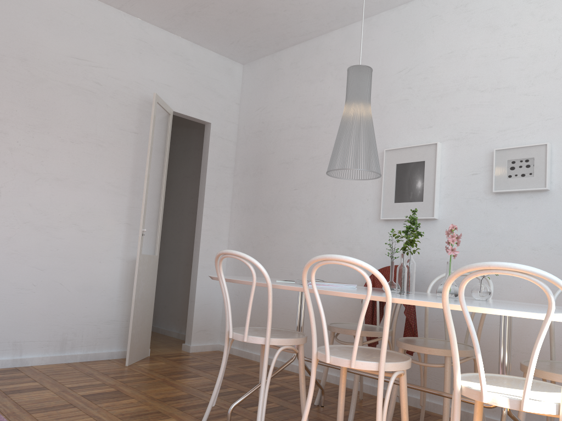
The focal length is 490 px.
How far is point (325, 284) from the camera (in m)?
2.547
